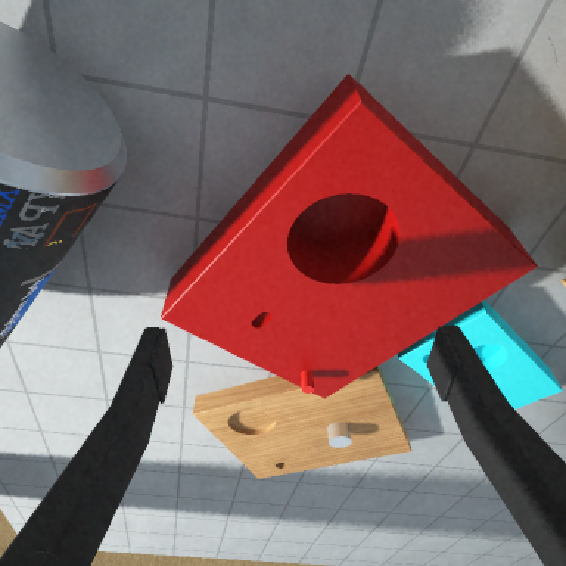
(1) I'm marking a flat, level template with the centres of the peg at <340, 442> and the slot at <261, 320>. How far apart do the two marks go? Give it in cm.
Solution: About 12 centimetres.
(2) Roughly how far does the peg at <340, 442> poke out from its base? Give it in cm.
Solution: About 1 centimetre.
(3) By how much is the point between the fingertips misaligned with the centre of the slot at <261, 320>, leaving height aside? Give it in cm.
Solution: About 3 centimetres.
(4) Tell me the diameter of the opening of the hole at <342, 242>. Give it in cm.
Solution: About 4 centimetres.
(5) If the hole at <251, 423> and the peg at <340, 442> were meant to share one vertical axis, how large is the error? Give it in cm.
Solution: About 5 centimetres.
